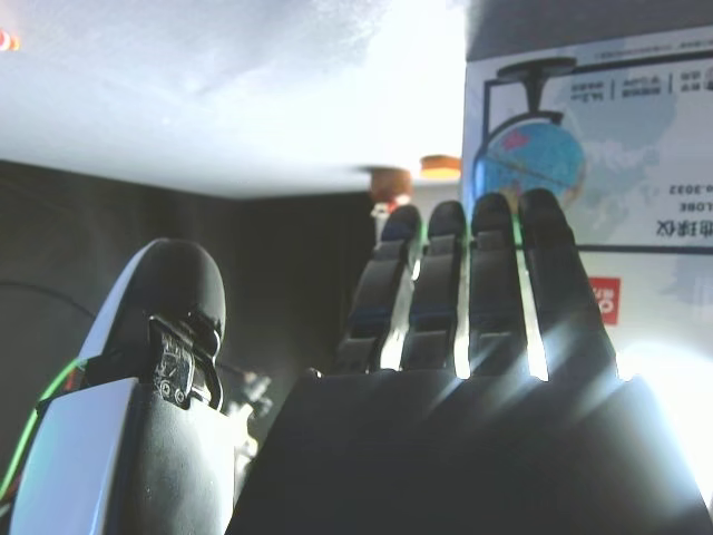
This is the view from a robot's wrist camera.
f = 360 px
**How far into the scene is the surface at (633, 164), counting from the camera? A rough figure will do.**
7 inches.

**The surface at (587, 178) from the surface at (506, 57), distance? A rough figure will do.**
3 inches.

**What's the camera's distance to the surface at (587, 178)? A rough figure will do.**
7 inches.

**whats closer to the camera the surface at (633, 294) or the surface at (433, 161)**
The surface at (633, 294).

